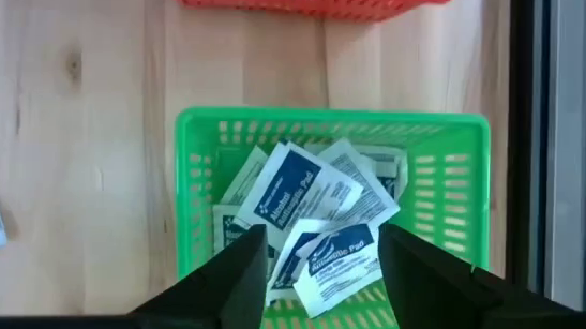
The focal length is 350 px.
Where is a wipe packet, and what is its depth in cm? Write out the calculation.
Position in the image: (303, 189)
Edges: (273, 245), (323, 161)
Size in the image = √((323 - 273)² + (245 - 161)²) = 98 px
Real size ≈ 4.8 cm
Depth = focal length · real size / size in the image = 350 · 4.8 / 98 = 17.1 cm
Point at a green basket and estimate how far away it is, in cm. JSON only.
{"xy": [444, 138], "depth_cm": 19.5}
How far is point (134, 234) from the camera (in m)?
0.198
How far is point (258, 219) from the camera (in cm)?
17.6
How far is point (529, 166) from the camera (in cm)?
22.8
